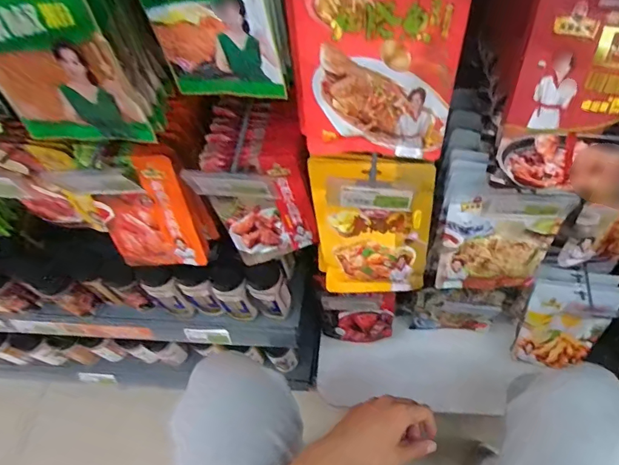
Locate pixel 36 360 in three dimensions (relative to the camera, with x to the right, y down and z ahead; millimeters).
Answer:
(-556, 271, 987)

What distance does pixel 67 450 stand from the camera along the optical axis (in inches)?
42.25

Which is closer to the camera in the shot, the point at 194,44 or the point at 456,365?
the point at 194,44

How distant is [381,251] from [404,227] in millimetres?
53

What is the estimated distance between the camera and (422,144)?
19.96 inches

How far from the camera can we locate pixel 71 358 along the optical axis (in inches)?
38.86

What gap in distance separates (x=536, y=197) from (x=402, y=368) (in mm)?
625

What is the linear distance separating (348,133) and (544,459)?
43.6cm

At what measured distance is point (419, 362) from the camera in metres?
0.971

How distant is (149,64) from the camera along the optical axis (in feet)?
1.674

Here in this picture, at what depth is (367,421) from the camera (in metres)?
0.476

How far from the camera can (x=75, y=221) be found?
72.7 cm

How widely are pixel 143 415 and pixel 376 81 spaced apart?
3.145 ft

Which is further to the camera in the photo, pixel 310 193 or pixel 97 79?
pixel 310 193

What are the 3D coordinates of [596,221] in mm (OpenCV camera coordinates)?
(419, -17, 587)

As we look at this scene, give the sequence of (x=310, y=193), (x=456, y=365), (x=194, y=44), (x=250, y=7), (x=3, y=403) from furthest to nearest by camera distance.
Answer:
(x=3, y=403), (x=456, y=365), (x=310, y=193), (x=194, y=44), (x=250, y=7)

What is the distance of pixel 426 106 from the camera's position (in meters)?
0.470

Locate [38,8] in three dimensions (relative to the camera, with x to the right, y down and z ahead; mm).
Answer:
(-221, -184, 433)

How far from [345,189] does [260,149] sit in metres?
0.147

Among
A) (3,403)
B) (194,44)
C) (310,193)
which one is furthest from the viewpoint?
(3,403)

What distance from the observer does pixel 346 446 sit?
1.483 feet

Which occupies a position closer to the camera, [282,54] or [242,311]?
[282,54]

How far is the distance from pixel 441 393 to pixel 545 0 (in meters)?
0.840
